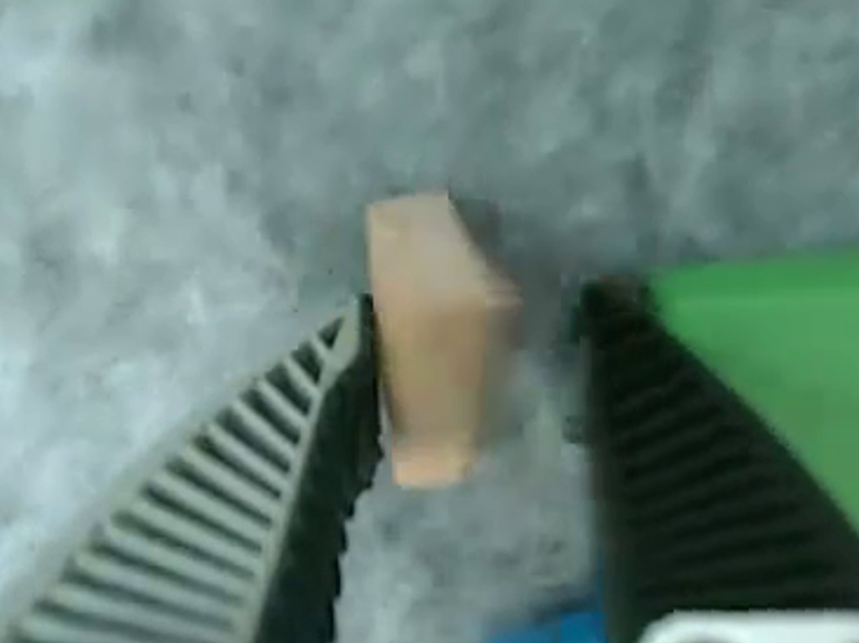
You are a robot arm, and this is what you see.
The real-world width of the tan block is close to thirteen millimetres.
